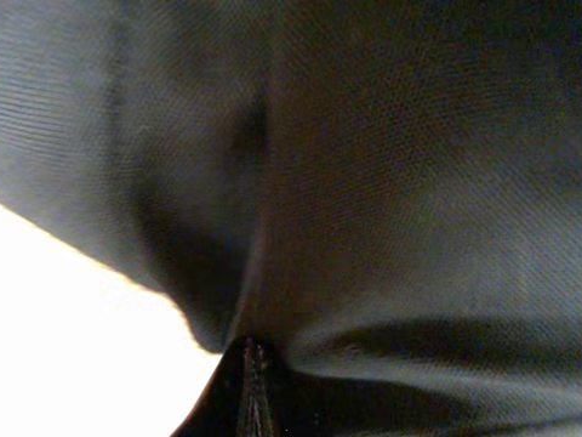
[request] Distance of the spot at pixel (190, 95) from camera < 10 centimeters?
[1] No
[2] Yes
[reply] [2] Yes
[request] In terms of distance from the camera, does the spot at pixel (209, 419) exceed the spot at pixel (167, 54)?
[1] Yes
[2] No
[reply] [2] No
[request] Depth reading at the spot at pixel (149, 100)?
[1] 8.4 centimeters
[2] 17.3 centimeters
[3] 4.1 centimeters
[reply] [1] 8.4 centimeters
